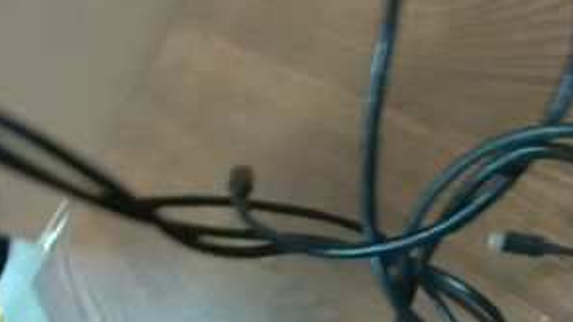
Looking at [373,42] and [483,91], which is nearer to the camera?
[483,91]

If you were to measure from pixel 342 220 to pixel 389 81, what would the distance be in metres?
0.13

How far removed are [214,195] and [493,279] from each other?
1.142 feet

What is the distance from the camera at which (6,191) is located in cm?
89.4

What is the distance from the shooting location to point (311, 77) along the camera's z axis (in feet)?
2.07

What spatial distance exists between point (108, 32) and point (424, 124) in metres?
0.55

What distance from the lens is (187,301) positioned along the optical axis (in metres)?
0.63

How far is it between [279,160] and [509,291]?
0.28 m

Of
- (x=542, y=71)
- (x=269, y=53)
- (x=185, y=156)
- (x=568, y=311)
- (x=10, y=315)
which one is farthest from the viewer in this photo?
(x=10, y=315)

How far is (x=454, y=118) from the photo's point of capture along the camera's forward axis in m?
0.47

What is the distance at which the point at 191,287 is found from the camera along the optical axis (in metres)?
0.64

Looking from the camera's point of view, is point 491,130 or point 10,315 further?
point 10,315

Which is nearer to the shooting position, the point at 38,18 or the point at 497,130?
the point at 497,130

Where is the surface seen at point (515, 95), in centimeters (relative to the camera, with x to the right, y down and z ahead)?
(16.2, -4.6, 44.3)

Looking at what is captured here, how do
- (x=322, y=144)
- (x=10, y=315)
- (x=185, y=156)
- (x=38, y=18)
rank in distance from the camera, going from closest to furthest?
(x=322, y=144) < (x=185, y=156) < (x=38, y=18) < (x=10, y=315)

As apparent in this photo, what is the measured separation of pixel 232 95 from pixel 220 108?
0.02 m

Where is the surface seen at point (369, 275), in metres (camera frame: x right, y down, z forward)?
(0.064, 0.087, 0.474)

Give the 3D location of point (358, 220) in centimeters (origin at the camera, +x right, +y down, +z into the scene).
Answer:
(5.8, 4.8, 50.6)

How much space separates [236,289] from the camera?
22.96 inches

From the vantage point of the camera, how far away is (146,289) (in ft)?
2.29

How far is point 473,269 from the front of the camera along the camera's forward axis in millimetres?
409

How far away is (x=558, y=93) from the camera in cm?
41.8

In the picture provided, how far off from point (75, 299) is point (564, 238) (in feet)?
2.08
